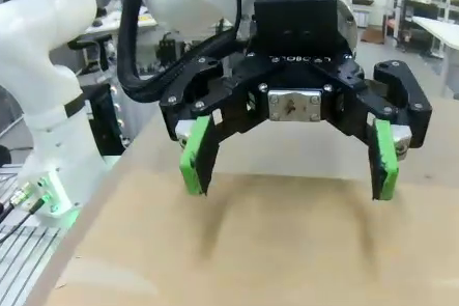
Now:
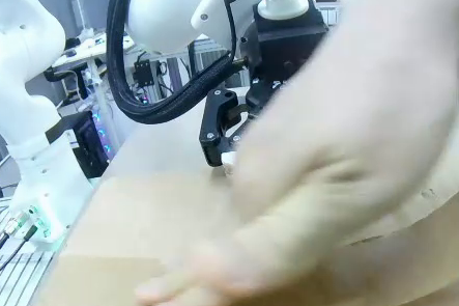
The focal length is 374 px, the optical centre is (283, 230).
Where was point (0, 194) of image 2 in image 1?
[8, 158]
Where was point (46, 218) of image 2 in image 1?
[54, 192]
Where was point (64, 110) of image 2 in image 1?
[83, 79]
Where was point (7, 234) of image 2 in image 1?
[13, 205]
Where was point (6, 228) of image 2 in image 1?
[12, 198]
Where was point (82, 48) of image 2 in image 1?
[108, 19]
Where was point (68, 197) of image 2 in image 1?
[80, 174]
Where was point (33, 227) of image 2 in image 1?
[40, 201]
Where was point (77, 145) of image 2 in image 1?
[92, 117]
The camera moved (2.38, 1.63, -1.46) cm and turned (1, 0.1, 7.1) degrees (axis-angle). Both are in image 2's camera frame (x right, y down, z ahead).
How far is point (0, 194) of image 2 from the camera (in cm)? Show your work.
Match in image 1: (8, 158)
Lens distortion: too large to triangulate
Estimated depth ≈ 101.7 cm
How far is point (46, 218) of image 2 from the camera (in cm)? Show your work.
Match in image 1: (54, 192)
Lens distortion: too large to triangulate
Estimated depth ≈ 57.0 cm
